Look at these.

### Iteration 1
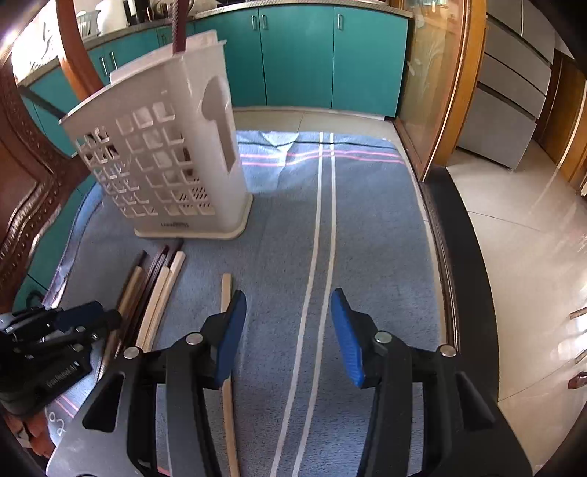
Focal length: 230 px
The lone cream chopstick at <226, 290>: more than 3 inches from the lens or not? Yes.
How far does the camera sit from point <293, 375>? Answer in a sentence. From the viewpoint of this photo, point <293, 375> is 5.1 inches away.
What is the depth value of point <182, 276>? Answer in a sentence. By my estimate, point <182, 276> is 7.2 inches from the camera.

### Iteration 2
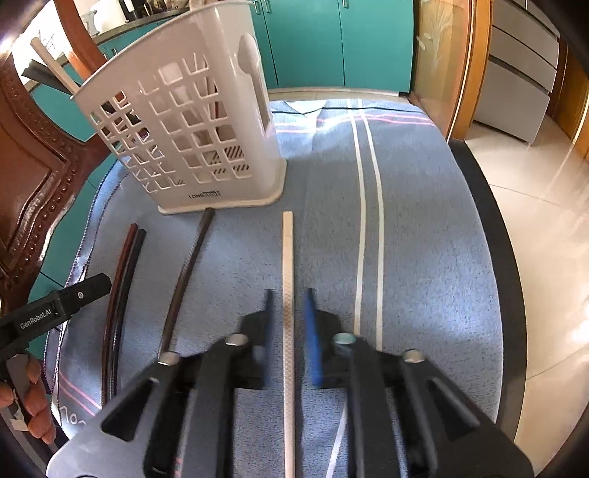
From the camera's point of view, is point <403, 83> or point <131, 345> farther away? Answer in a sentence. In terms of distance to the camera, between point <131, 345> and point <403, 83> the larger belongs to point <403, 83>.
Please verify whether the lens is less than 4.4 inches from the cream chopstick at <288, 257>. No.
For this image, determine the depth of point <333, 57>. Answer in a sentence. The camera is separated from point <333, 57> by 40.6 inches.
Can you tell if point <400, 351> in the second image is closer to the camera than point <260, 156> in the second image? Yes.
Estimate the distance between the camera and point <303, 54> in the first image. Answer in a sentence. The camera is separated from point <303, 54> in the first image by 40.4 inches.
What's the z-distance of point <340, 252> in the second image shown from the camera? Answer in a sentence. The estimated depth of point <340, 252> in the second image shown from the camera is 6.0 inches.
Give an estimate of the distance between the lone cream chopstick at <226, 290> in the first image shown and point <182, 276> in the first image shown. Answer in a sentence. Going straight from the lone cream chopstick at <226, 290> in the first image shown to point <182, 276> in the first image shown covers 1.9 inches.
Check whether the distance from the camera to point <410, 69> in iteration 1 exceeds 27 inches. Yes.
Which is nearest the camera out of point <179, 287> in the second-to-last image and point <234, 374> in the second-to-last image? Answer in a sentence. In the depth comparison of point <179, 287> in the second-to-last image and point <234, 374> in the second-to-last image, the closer one is point <234, 374> in the second-to-last image.
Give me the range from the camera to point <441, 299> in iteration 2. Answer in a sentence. In camera coordinates, point <441, 299> in iteration 2 has a depth of 4.6 inches.
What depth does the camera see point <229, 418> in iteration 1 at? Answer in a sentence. The camera sees point <229, 418> in iteration 1 at a depth of 4.3 inches.
